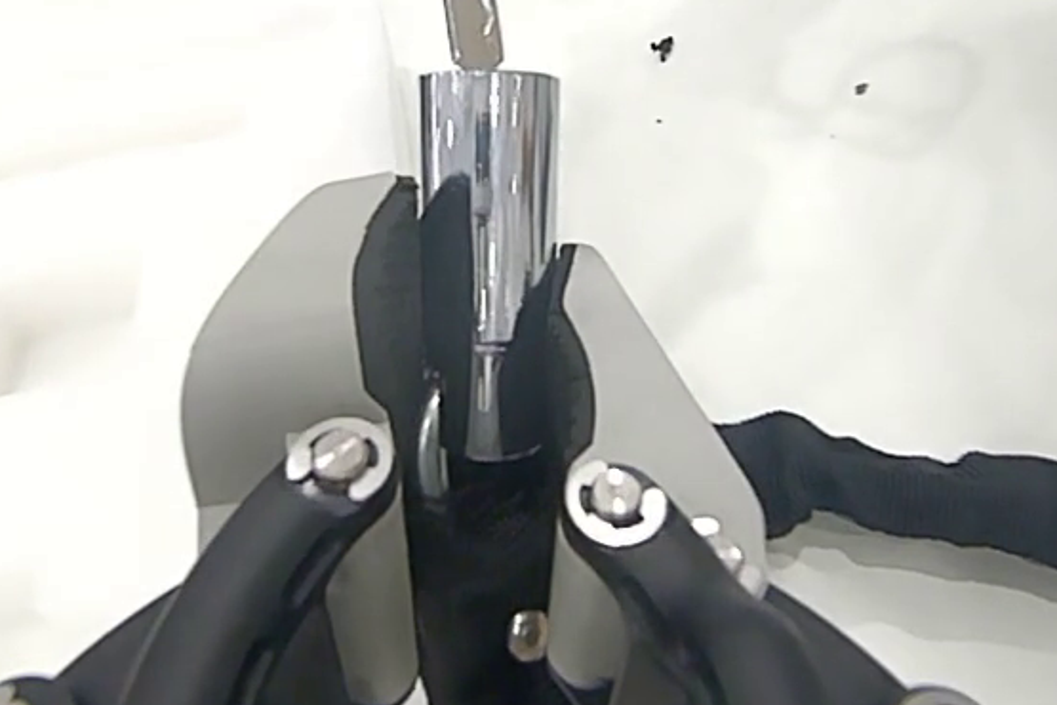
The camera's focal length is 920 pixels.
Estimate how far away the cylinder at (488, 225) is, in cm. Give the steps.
Actual size ~ 5.0 cm
Opposite edges: (488, 71), (488, 460)
Apparent size = 460 - 71 = 389 px
Depth = focal length * actual size / apparent size = 920 * 5.0 / 389 = 11.8 cm
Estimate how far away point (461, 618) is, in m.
0.111
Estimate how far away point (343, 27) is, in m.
0.316
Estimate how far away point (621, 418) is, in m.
0.098
